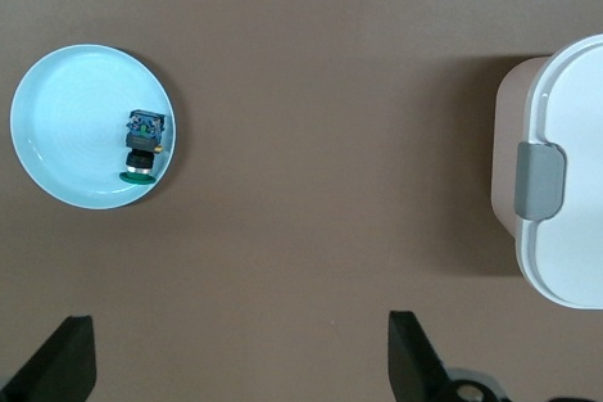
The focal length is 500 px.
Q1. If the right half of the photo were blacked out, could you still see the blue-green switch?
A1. Yes

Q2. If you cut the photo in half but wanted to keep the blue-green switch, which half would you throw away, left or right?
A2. Right

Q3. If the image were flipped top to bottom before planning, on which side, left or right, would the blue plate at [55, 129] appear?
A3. Left

